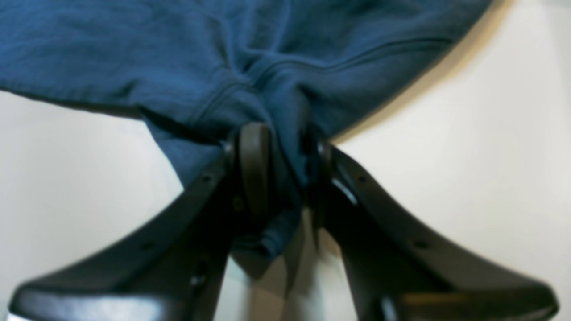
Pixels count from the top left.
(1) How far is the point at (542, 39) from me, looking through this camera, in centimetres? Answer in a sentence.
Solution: The point at (542, 39) sits 13.6cm from the camera.
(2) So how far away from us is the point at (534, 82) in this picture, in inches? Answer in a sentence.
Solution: The z-distance from the camera to the point at (534, 82) is 5.1in.
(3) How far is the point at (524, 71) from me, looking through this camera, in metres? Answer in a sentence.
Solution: The point at (524, 71) has a depth from the camera of 0.132m.
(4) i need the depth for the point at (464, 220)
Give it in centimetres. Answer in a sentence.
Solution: From where the picture was taken, the point at (464, 220) is about 11.3cm away.
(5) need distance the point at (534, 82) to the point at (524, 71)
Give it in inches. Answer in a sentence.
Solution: The distance separating the point at (534, 82) and the point at (524, 71) is roughly 0.3in.
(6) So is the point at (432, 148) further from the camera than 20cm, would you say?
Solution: no
